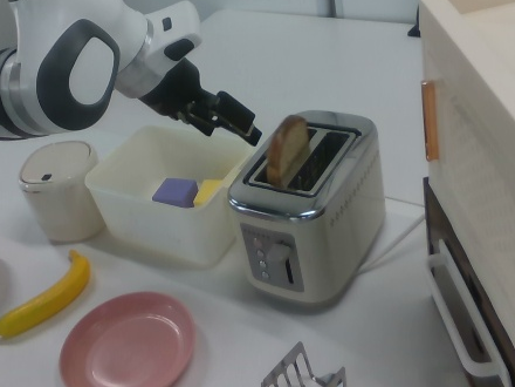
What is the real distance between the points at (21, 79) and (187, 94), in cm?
21.1
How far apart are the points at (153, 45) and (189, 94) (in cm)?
8.6
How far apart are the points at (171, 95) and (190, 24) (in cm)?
9.2
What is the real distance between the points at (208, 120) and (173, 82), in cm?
7.7
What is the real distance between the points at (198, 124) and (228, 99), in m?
0.130
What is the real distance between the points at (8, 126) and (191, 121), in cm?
28.1
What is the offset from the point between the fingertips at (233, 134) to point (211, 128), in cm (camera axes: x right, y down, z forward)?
-2.9, -0.8, 2.9
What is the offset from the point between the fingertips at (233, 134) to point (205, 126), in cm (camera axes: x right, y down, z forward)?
-3.7, -1.1, 2.2
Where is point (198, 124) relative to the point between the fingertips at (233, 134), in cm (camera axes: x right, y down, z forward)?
-4.7, -1.3, 1.3
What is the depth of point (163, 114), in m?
0.859
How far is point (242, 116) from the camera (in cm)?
87.0
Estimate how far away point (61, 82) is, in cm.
69.0
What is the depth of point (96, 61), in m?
0.714
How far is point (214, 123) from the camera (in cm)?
87.4
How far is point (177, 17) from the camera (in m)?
0.795
